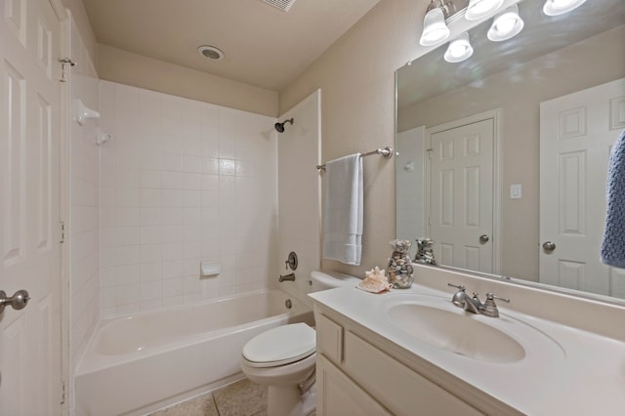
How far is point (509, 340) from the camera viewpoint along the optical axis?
2.35 ft

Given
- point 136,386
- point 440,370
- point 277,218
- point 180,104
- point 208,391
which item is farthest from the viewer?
point 277,218

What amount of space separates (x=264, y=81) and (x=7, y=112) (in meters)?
1.88

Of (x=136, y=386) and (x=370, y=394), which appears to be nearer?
(x=370, y=394)

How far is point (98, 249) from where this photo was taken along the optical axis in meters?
1.74

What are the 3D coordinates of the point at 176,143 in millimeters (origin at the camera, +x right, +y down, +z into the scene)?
(-1140, -544, 2043)

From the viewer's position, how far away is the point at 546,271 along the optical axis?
82cm

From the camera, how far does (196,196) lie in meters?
2.13

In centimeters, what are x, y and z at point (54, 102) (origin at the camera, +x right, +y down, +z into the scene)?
(-109, -45, 103)

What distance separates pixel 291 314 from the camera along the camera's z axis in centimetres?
184

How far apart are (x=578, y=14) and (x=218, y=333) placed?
2.19 metres

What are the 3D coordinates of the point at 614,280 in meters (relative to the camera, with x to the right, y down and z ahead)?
(0.86, 0.21, 0.70)

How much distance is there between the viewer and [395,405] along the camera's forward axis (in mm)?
667

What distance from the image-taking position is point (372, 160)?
1.45 m

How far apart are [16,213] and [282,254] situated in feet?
5.99

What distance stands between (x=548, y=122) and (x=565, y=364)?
0.73 metres

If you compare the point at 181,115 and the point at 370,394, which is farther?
the point at 181,115

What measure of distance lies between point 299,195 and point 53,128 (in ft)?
4.91

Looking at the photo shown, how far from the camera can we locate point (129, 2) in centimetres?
141

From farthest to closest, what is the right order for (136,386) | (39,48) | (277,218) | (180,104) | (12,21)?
(277,218)
(180,104)
(136,386)
(39,48)
(12,21)

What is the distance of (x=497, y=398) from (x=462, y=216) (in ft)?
2.51

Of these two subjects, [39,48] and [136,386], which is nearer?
[39,48]

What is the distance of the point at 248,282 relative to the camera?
2363 mm
